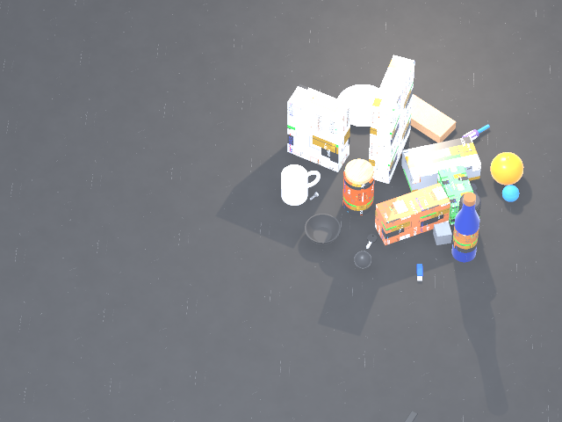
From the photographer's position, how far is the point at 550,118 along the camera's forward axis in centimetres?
569.3

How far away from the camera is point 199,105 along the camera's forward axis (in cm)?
572.3

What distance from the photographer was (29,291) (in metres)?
5.390

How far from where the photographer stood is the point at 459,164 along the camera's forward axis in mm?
5528

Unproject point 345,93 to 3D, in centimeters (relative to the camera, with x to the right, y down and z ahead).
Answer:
(16.7, -30.4, 572.3)

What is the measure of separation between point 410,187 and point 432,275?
26.5 centimetres

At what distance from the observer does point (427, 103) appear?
223.85 inches

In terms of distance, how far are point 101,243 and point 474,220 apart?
3.043ft

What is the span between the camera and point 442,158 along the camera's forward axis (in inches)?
218.08

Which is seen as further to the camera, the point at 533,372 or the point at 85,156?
the point at 85,156

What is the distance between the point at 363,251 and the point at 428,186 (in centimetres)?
22.9

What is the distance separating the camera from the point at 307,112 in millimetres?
5459

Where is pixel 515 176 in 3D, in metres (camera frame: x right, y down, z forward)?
(0.588, -0.087, 5.520)

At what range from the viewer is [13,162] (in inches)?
221.27

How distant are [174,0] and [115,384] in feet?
3.962

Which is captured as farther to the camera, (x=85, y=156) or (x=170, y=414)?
(x=85, y=156)

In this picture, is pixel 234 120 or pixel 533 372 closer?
pixel 533 372
